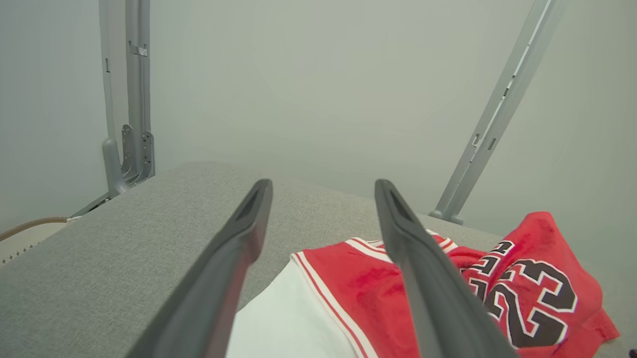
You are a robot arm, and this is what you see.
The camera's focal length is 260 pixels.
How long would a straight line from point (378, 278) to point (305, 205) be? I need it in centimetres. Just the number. 17.2
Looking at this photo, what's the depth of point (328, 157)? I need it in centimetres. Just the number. 79.8
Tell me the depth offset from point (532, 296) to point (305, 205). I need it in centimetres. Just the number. 17.8
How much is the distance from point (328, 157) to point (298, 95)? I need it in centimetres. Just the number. 20.6
